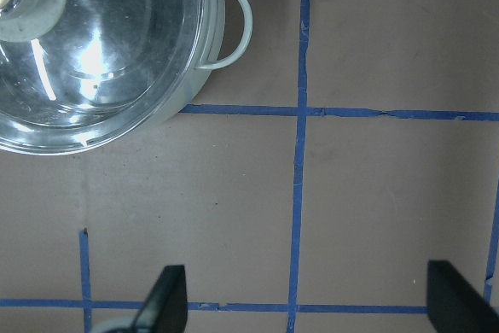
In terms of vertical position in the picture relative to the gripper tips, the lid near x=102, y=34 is further up.
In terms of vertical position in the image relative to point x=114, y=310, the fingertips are further up.
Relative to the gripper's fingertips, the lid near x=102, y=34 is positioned 16.7 centimetres to the left, 11.9 centimetres up and 20.9 centimetres forward.
